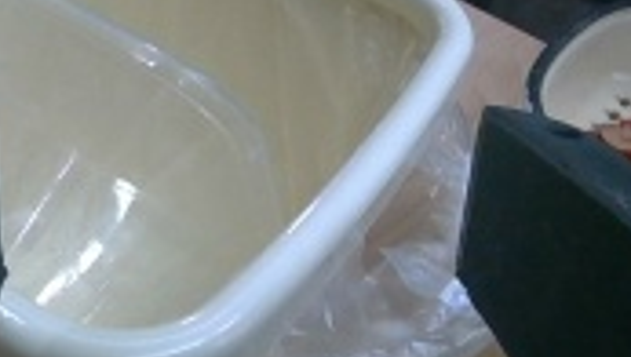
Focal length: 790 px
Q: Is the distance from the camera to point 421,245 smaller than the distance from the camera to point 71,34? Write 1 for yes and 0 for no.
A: 0
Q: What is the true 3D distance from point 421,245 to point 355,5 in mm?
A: 77
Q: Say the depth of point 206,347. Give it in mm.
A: 122
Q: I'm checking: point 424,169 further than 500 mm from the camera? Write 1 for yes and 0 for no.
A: 0
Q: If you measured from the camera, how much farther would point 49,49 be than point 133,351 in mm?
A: 32
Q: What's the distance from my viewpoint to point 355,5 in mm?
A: 229
